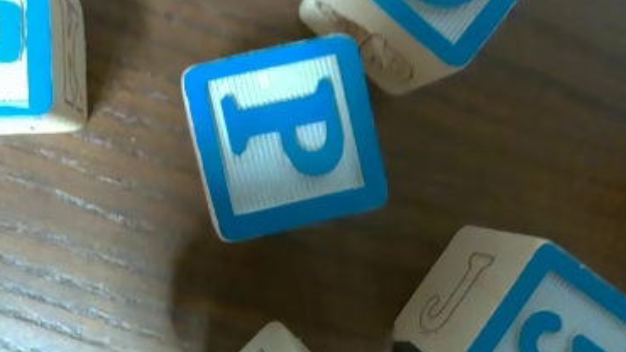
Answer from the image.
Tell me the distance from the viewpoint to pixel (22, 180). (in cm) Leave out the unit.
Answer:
11.0
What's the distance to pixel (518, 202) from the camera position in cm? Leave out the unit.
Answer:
13.5
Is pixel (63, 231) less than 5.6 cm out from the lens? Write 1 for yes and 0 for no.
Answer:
0
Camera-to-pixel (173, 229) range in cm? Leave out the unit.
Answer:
11.7
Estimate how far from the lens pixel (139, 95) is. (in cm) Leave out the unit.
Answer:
11.6
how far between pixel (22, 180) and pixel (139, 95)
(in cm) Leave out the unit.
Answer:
3.1
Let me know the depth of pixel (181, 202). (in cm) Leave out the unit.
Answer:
11.7
